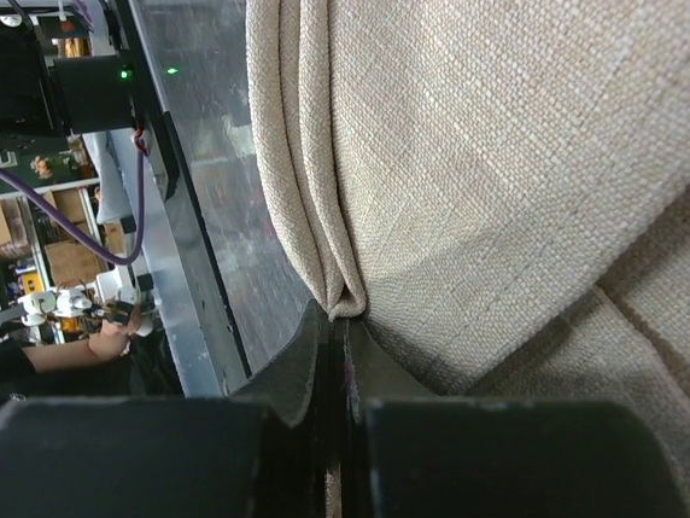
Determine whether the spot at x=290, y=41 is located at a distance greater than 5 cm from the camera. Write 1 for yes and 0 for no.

1

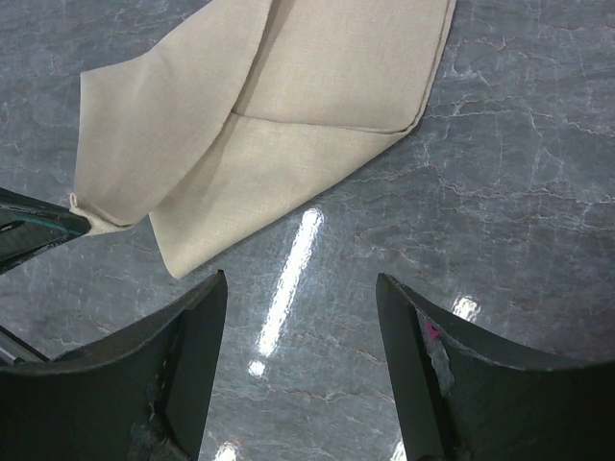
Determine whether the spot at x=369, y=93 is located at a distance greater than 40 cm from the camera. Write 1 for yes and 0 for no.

0

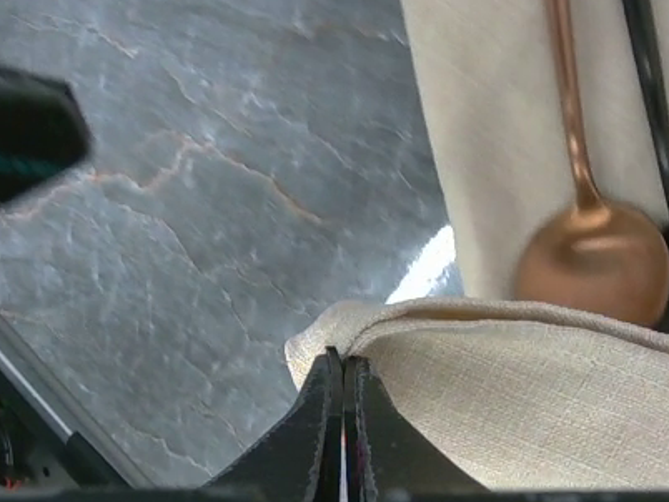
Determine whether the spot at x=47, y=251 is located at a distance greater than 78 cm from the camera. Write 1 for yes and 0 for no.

0

